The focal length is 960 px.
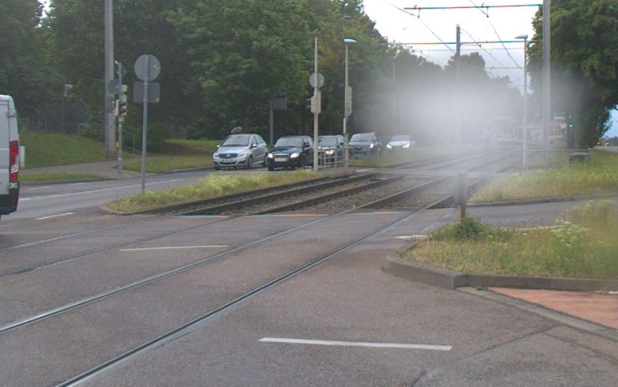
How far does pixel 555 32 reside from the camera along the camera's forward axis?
50840mm

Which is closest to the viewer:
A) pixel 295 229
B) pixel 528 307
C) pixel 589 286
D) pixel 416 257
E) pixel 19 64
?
pixel 528 307

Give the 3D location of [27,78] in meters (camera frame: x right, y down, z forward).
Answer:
(-12.09, -4.73, 42.33)

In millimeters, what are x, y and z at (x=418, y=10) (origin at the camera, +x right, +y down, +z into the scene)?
(5225, -8317, 45319)

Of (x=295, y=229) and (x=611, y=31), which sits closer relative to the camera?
(x=295, y=229)

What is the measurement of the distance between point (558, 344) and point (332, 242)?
296 inches

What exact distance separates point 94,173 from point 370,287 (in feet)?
105

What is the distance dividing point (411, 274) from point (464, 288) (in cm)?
92

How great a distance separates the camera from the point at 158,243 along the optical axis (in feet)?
48.8

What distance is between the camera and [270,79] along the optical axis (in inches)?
2324

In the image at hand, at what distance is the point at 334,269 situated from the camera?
11507 millimetres

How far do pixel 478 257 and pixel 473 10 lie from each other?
35603 millimetres

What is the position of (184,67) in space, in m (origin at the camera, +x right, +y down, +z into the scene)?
(-7.25, -7.06, 56.70)

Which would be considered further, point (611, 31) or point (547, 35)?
point (611, 31)

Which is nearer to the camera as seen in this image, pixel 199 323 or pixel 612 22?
pixel 199 323

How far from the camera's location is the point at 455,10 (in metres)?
44.9

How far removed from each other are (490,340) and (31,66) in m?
39.3

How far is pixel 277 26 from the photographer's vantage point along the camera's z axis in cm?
5443

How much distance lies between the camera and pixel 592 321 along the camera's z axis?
767 centimetres

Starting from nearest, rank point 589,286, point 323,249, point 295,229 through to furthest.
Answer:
point 589,286, point 323,249, point 295,229

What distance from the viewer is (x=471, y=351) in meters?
6.97

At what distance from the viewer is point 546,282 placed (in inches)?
367

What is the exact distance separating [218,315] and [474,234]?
4672 millimetres
